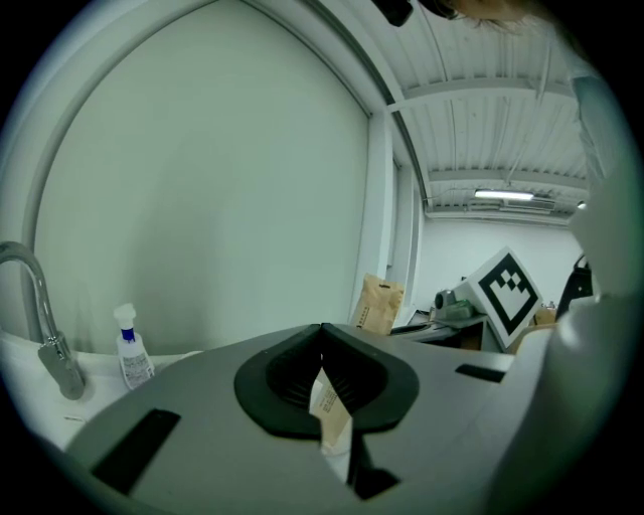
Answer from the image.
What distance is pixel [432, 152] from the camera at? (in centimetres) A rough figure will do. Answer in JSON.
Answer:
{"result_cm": 157}
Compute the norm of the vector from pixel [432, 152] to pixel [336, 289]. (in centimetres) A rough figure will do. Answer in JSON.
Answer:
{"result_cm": 228}
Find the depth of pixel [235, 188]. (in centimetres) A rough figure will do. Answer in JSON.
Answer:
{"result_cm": 42}
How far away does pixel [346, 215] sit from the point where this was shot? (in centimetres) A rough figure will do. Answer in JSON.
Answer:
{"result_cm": 90}
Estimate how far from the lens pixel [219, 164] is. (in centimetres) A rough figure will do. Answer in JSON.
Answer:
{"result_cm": 36}
